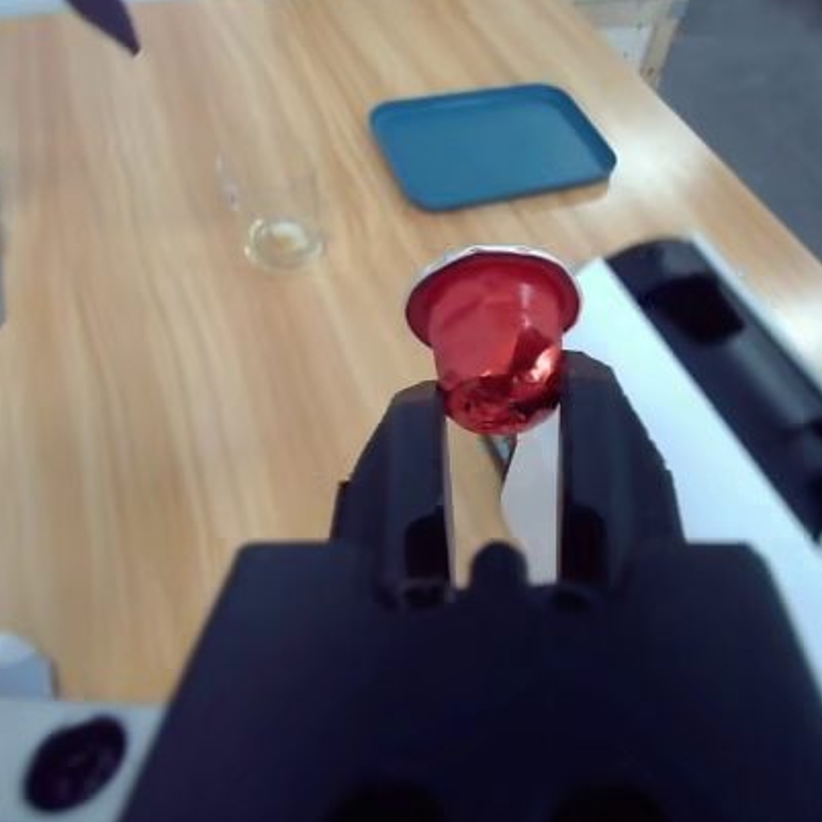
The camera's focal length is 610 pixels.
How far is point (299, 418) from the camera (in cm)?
45.4
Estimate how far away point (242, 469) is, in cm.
42.5
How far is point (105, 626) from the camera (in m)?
0.36
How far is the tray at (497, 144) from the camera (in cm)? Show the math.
Physical span ≈ 24.1 cm
Edge pixels: (388, 160), (598, 131)
Span in the image = √((598 − 388)² + (160 − 131)²) = 212 px
Distance from the camera = focal length × physical span / span in the image = 610 × 24.1 / 212 = 69.3 cm
